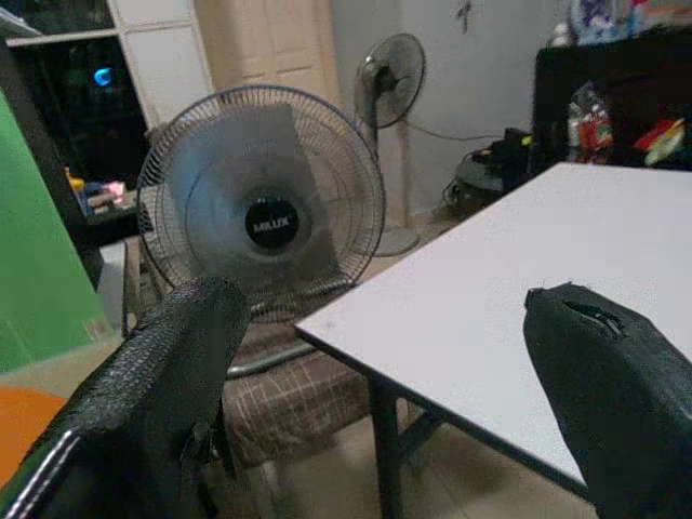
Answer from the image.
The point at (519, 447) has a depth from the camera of 30.7 centimetres.
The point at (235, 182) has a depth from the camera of 77.1 centimetres.
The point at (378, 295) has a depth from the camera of 53.0 centimetres.
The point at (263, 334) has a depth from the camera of 93.4 centimetres.
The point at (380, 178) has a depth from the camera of 82.2 centimetres.
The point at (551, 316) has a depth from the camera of 8.8 centimetres.
